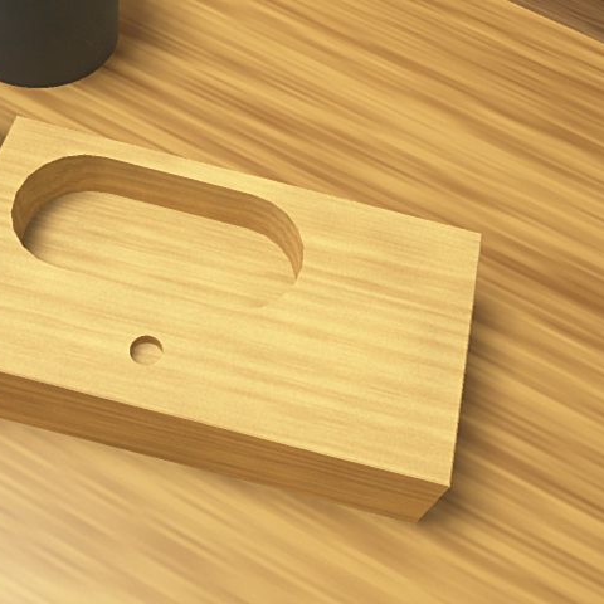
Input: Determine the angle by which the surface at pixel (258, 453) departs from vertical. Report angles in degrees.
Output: 0 deg
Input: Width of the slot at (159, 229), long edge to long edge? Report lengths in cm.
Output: 3.9 cm
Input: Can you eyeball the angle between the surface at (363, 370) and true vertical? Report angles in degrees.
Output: 90 deg
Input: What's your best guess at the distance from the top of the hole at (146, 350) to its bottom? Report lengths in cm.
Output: 0.4 cm
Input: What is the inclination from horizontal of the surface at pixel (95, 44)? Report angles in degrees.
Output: 88 deg
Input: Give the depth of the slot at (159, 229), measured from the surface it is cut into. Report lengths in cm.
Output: 1.8 cm
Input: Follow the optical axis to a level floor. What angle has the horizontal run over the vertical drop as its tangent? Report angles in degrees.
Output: 30 deg
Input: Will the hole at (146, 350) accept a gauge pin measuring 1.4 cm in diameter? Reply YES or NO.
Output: NO
